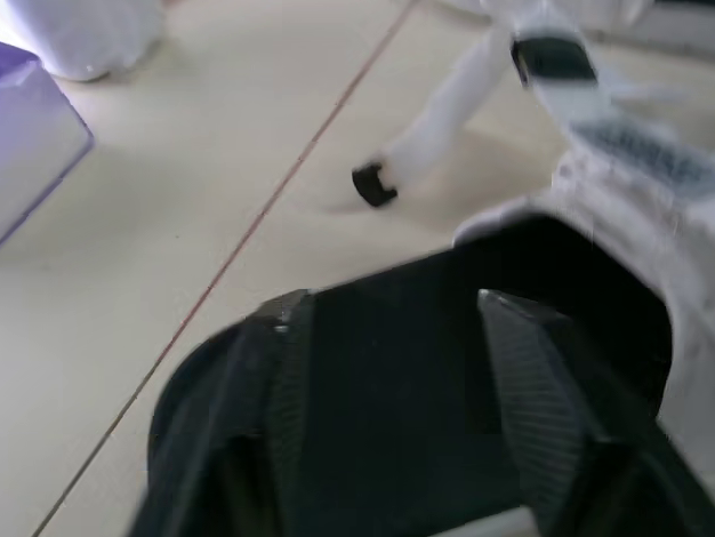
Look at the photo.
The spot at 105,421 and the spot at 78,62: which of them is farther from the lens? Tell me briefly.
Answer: Farther: the spot at 78,62
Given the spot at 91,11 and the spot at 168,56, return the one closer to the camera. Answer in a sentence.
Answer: It looks like the spot at 91,11 is nearer.
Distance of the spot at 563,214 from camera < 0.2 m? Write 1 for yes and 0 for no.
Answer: 1
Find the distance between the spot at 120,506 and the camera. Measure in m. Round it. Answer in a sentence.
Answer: It's roughly 0.15 m from the lens.
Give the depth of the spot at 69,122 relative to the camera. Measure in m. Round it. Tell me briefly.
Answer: Looks like 0.24 m.
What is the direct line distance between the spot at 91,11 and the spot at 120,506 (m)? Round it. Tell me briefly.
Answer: Roughly 0.28 m in a straight line.
